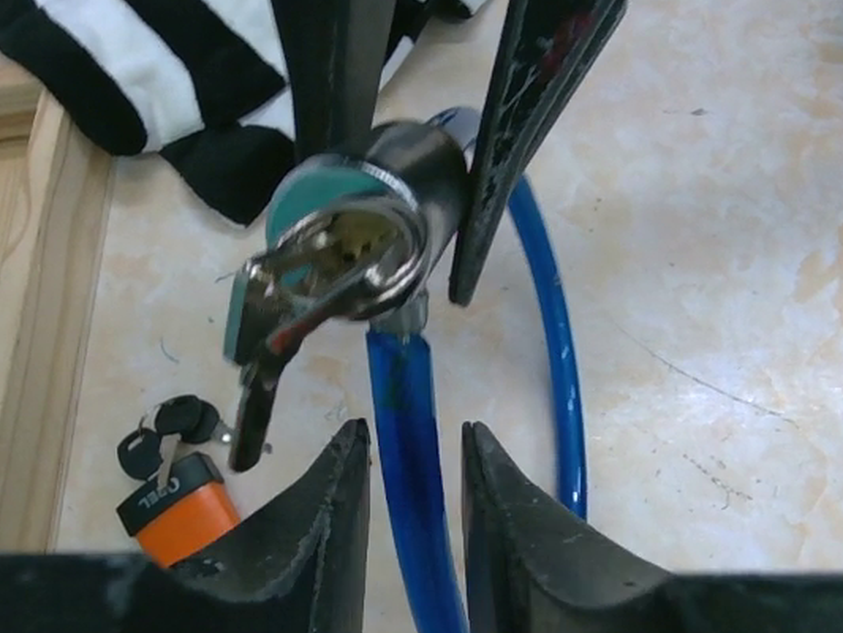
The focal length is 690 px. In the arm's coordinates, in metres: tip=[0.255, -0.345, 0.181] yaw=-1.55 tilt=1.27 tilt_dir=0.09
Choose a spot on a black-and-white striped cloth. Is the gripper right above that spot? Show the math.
Black-and-white striped cloth: pixel (151, 48)
Spot straight below the gripper: (416, 441)
Gap right in the picture: about -0.176 m
Gap up in the picture: about 0.264 m
Picture right, in the arm's axes = (cos(yaw), sin(yaw)) = (cos(-1.55), sin(-1.55)) = (0.021, -1.000)
Picture up, in the arm's axes = (-sin(yaw), cos(yaw)) = (1.000, 0.021)
Move = gap right * picture right + gap up * picture up = -0.176 * (0.021, -1.000) + 0.264 * (1.000, 0.021) = (0.260, 0.182) m
Goal = tip + move = (0.255, -0.345) + (0.260, 0.182) = (0.515, -0.163) m
Length of the move = sqrt(0.260^2 + 0.182^2) = 0.317 m
Lined up (within 0.02 m)? 0.317 >= 0.02, so no
